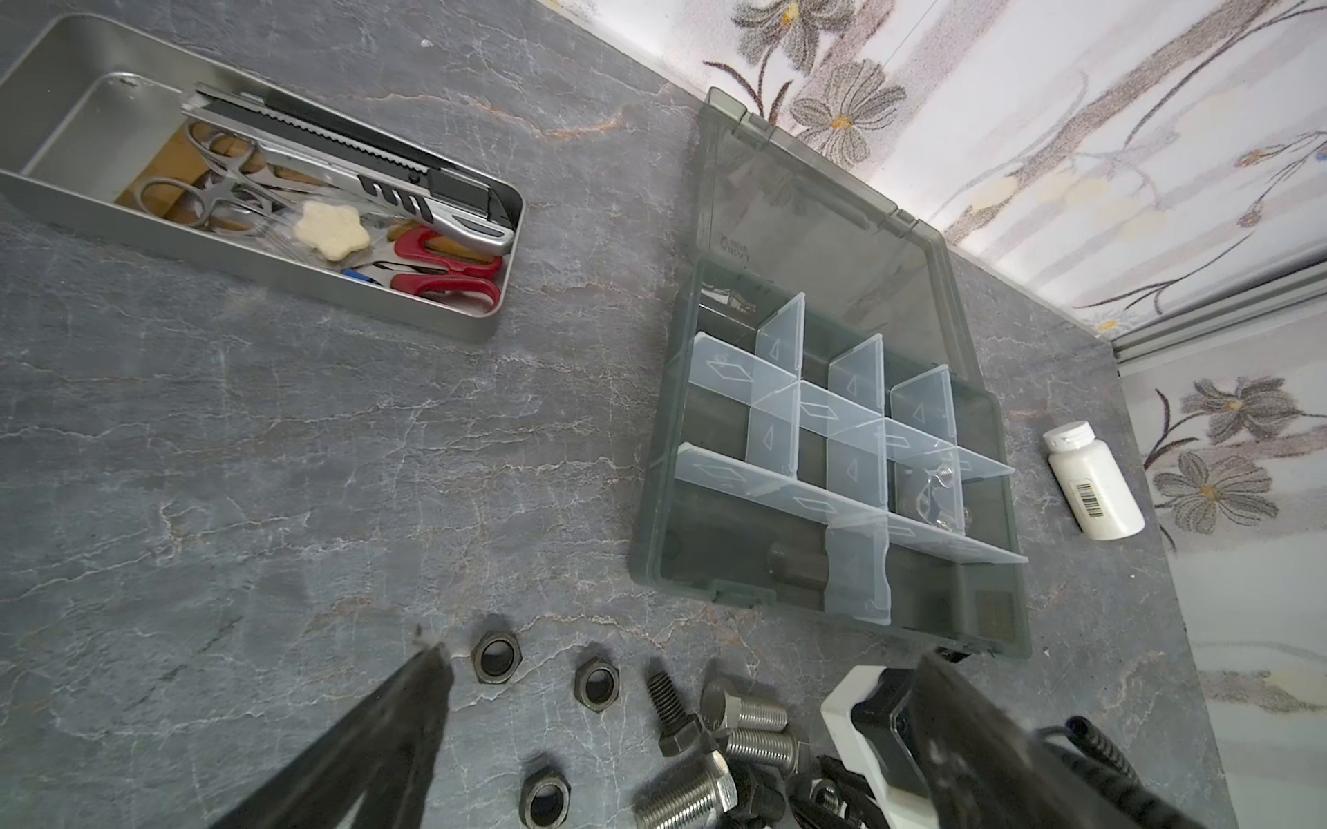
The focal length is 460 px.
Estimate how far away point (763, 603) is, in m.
0.247
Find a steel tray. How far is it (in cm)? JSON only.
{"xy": [288, 277], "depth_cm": 22.1}
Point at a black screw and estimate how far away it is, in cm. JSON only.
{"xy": [671, 708], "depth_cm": 24.1}
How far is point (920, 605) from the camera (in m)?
0.354
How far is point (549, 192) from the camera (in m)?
0.317
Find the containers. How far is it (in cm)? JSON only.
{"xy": [929, 489], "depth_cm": 34.9}
